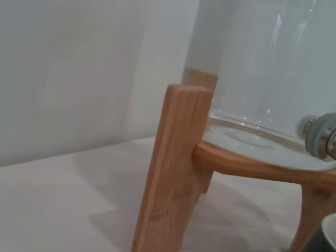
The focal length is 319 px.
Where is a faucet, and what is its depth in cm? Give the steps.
Position in the image: (321, 137)
Endpoints: (319, 117), (319, 158)
Apparent span = 158 - 117 = 41 px
True span ≈ 2.8 cm
Distance from the camera = focal length × true span / apparent span = 319 × 2.8 / 41 = 21.8 cm
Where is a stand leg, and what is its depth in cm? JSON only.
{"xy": [173, 168], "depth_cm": 22.6}
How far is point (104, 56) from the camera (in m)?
0.408
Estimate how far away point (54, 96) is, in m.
0.373
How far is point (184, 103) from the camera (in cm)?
21.0
